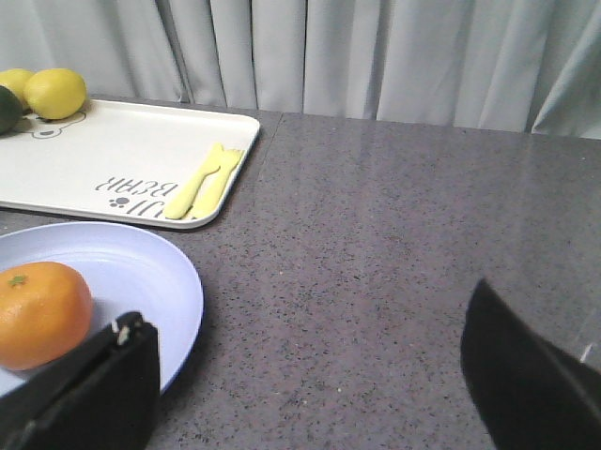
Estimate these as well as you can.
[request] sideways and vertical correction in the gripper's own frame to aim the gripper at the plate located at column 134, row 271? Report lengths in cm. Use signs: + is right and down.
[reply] [-14.3, 11.2]
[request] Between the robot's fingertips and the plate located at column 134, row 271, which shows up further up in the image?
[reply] the plate located at column 134, row 271
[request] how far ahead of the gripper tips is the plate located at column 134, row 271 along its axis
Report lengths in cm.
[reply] 25.2
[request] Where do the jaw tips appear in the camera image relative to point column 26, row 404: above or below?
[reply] above
